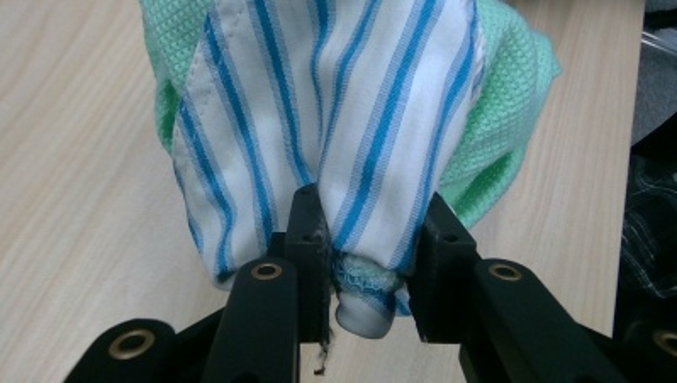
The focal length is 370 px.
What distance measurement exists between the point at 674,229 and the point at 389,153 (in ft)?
1.109

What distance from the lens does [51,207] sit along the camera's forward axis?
185mm

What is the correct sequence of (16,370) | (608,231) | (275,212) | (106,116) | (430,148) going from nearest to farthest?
(430,148) → (275,212) → (16,370) → (106,116) → (608,231)

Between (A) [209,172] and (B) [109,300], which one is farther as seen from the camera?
(B) [109,300]

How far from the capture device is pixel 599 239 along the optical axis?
0.226m

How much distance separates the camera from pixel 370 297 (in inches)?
3.42

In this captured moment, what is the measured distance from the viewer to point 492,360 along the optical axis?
2.64 inches

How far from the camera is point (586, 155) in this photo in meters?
0.242

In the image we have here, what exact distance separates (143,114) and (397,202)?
183mm

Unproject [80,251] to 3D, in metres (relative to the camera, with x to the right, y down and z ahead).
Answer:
(-0.130, 0.030, 0.182)

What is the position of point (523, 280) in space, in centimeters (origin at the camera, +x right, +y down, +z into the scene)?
(3.5, 1.7, 7.0)

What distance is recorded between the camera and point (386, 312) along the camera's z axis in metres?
0.088

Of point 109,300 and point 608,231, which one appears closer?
point 109,300

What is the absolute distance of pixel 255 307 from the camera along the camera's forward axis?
6.1 centimetres

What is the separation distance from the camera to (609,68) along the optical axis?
0.265 metres

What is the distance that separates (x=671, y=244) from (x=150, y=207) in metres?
0.372

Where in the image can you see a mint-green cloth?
(514, 88)
